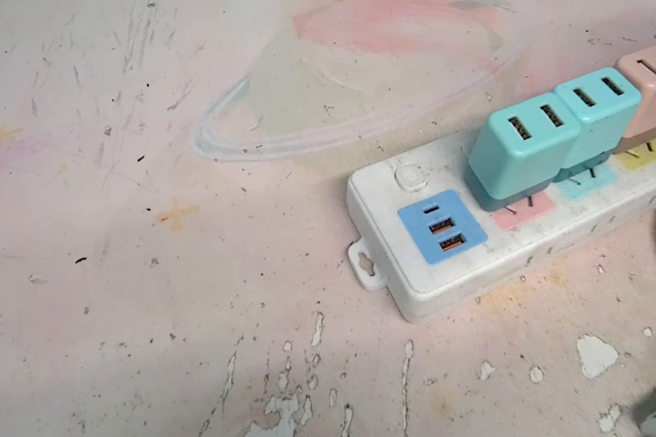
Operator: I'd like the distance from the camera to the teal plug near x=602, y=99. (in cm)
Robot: Close to 24.8 cm.
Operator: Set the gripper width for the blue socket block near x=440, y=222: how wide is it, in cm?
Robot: I'd say 3.4 cm.
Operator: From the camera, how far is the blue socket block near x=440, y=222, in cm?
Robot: Around 25.9 cm.
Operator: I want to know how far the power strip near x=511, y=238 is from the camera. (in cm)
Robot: Looks like 25.3 cm.
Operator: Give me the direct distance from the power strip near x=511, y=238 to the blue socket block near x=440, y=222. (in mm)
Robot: About 36 mm apart.
